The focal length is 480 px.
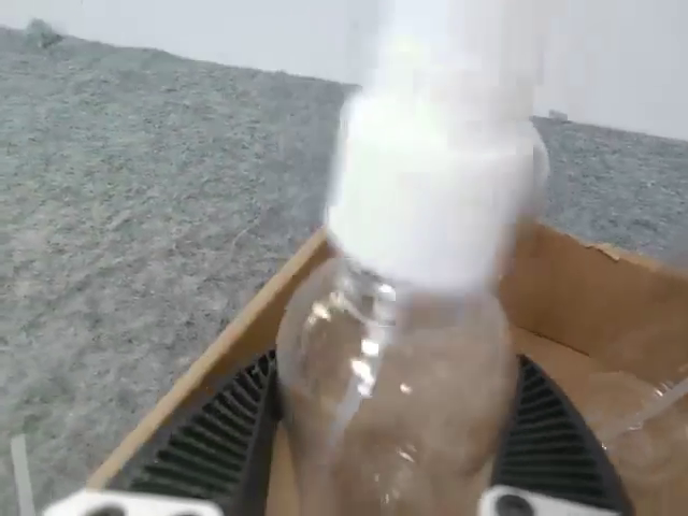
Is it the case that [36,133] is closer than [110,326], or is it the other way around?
[110,326]

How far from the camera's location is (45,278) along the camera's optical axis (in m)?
0.203

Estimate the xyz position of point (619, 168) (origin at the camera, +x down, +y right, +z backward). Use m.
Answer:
(-0.051, 0.149, -0.273)

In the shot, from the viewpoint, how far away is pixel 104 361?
0.177 metres

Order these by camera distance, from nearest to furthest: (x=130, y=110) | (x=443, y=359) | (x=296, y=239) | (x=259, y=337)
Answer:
1. (x=443, y=359)
2. (x=259, y=337)
3. (x=296, y=239)
4. (x=130, y=110)

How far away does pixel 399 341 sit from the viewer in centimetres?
9.8

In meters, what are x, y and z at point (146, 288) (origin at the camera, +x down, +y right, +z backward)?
(0.012, -0.086, -0.201)

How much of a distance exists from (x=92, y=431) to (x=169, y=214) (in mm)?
109

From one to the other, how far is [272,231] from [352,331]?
0.456ft

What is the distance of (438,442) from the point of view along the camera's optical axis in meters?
0.098

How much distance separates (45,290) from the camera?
0.198 meters

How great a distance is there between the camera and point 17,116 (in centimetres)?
29.1

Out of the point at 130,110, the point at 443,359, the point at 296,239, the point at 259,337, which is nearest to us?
the point at 443,359

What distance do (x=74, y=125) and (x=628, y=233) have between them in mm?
313

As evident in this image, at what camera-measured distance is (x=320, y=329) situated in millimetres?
104

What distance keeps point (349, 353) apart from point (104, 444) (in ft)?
0.345

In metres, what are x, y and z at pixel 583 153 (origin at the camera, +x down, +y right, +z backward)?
(-0.061, 0.132, -0.281)

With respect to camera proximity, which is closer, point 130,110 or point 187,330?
point 187,330

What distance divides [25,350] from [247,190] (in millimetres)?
120

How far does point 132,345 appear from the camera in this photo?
18.2cm

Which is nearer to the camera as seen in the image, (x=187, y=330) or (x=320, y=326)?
(x=320, y=326)

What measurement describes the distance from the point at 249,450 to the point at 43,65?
0.363 m

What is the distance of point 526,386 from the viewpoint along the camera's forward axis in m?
0.103
